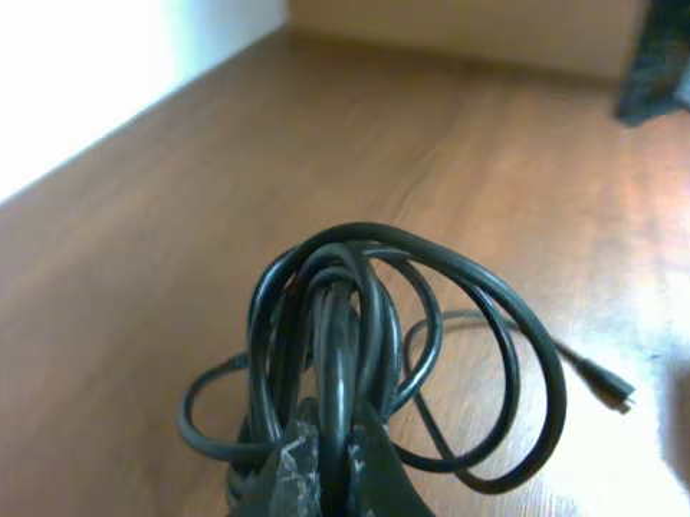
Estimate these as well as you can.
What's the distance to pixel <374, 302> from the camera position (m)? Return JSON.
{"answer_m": 0.111}
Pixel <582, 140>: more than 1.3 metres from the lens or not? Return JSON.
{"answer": false}
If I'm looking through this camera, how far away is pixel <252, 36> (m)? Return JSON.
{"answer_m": 0.866}
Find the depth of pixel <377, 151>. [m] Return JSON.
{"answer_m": 0.595}
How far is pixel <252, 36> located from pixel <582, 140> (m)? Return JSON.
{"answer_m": 0.604}
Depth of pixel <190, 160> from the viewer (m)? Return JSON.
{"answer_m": 0.572}
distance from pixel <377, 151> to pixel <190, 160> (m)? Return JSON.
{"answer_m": 0.232}
